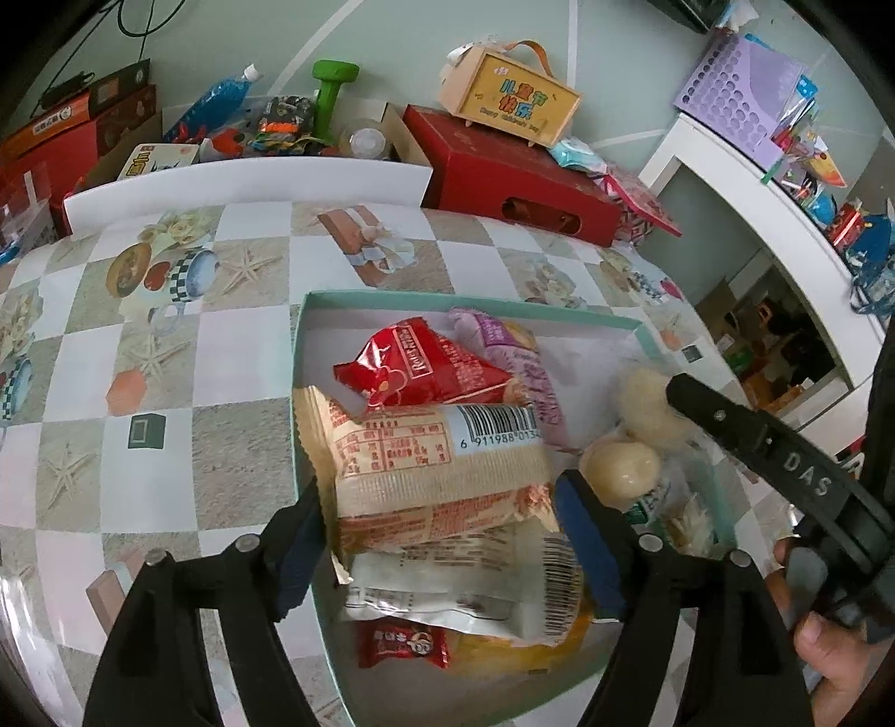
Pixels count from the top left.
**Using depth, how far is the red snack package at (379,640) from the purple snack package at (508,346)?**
About 161 millimeters

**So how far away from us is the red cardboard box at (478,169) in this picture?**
About 359 millimeters

